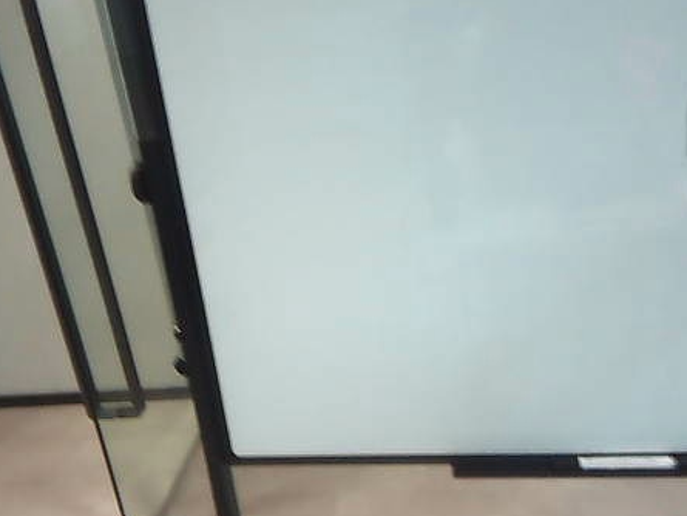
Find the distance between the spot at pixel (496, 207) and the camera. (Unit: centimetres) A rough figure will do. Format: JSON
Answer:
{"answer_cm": 79}
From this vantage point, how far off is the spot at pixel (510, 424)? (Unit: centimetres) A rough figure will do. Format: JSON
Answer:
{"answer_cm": 88}
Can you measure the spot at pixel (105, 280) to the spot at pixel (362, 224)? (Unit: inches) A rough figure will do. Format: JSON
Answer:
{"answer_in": 38}
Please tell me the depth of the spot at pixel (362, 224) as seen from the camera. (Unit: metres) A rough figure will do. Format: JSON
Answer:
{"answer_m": 0.81}
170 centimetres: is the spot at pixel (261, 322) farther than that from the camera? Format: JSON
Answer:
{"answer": false}
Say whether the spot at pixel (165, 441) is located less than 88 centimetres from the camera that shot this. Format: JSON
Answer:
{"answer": false}
